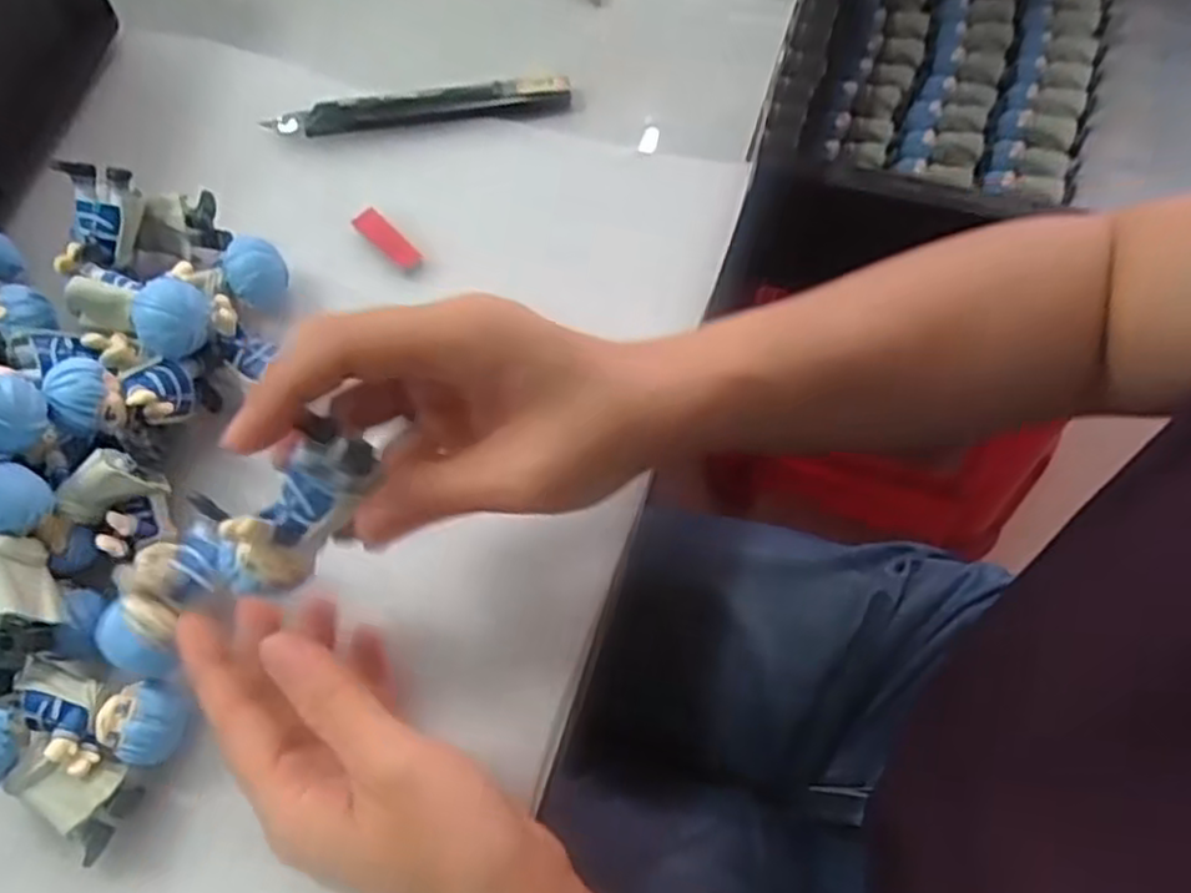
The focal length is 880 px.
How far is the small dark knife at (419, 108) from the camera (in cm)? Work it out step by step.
Edges: (266, 124), (573, 94)
True size across the line of sight: about 14.2 cm
Size in pixels = sqrt((573 - 266)^2 + (124 - 94)^2) = 308 px
Distance from the camera = focal length * true size / size in pixels = 880 * 14.2 / 308 = 40.6 cm
